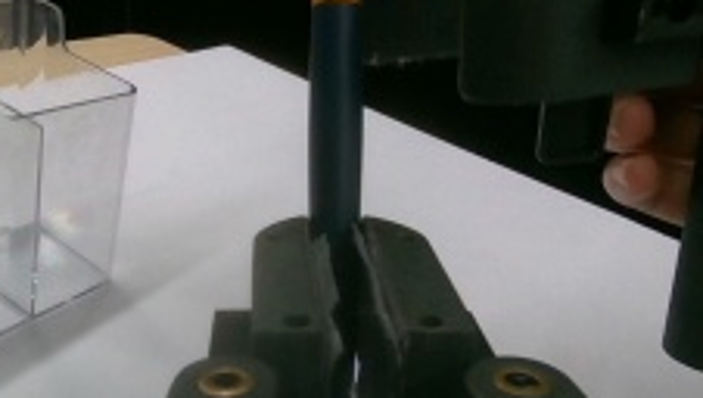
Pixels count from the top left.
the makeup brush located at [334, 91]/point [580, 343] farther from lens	point [580, 343]
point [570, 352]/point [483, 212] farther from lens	point [483, 212]
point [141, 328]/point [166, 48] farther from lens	point [166, 48]
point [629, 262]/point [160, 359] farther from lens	point [629, 262]
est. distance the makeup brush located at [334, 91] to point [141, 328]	19 centimetres
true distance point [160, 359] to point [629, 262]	29 centimetres
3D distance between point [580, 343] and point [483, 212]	12 centimetres
